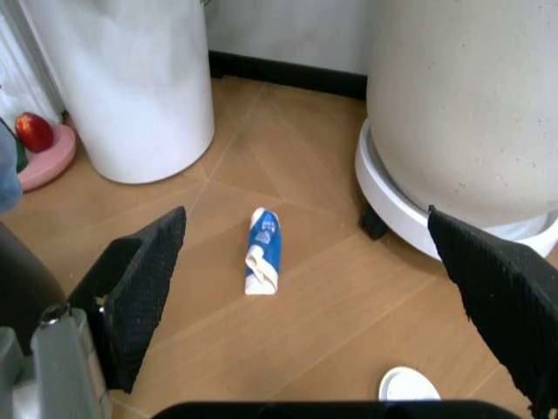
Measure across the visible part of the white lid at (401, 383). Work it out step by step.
Real size ≈ 8.1 cm
Edge pixels: (379, 383), (432, 383)
Size in the image = 432 − 379 = 53 px
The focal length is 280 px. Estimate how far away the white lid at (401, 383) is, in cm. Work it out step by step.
Distance from the camera = focal length × real size / size in the image = 280 × 8.1 / 53 = 42.8 cm
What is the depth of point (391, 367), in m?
0.451
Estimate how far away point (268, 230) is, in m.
0.540
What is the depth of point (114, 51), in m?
0.534
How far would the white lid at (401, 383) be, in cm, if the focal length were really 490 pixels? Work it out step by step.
Distance from the camera = focal length × real size / size in the image = 490 × 8.1 / 53 = 74.9 cm
